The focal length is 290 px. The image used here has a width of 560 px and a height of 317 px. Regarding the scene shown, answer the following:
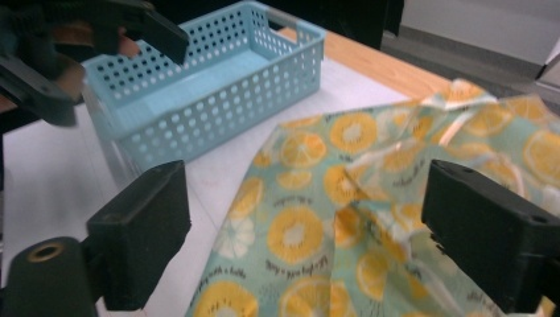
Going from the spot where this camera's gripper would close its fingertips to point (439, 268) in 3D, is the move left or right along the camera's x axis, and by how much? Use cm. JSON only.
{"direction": "right", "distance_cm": 9.5}

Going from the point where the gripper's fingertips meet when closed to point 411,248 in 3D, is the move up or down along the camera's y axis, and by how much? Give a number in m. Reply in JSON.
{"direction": "down", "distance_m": 0.055}

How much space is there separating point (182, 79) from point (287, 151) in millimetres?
302

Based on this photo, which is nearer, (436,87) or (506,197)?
(506,197)

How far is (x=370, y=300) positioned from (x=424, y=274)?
0.043 meters

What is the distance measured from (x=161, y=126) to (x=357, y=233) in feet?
0.736

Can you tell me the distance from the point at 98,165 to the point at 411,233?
0.381 metres

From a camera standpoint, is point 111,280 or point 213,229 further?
point 213,229

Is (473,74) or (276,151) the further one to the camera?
(473,74)

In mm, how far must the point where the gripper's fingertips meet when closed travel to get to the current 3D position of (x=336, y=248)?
137

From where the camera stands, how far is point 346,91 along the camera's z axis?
0.423 meters

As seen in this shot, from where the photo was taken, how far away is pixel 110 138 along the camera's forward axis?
0.282 m

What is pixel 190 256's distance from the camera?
273 mm

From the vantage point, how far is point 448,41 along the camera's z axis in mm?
1553

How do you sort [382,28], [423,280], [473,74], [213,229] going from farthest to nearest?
[473,74] → [382,28] → [213,229] → [423,280]

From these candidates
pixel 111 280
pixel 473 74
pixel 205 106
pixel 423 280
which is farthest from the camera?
pixel 473 74

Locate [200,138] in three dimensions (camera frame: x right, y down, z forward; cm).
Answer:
(-9.6, -2.4, 34.6)

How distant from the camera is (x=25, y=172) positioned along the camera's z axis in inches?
15.32

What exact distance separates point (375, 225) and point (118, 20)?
24.2 centimetres

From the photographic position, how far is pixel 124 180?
13.97 inches

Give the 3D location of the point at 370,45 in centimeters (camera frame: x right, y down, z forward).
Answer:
(44.6, -55.1, 140.1)

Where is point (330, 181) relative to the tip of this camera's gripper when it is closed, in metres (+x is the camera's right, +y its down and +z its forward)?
(0.037, 0.015, 0.146)

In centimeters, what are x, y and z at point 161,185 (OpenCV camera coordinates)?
(-3.1, 0.7, 7.6)

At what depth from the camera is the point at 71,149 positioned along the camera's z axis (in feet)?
1.345

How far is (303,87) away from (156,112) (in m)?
0.229

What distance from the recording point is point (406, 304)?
0.196 m

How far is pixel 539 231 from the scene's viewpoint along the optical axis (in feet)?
0.193
